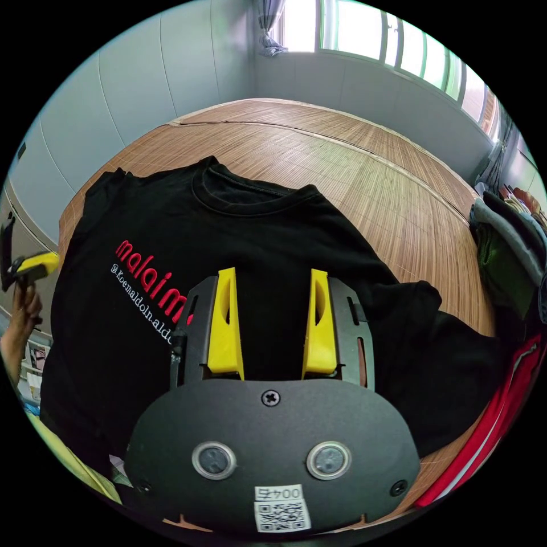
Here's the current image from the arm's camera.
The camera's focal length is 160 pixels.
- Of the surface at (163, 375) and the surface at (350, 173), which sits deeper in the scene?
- Looking at the surface at (163, 375) and the surface at (350, 173), the one further back is the surface at (350, 173).
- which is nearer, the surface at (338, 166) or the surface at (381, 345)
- Looking at the surface at (338, 166) and the surface at (381, 345), what sits nearer the lens is the surface at (381, 345).
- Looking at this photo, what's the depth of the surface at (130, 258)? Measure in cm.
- The image puts the surface at (130, 258) at a depth of 20.6 cm.
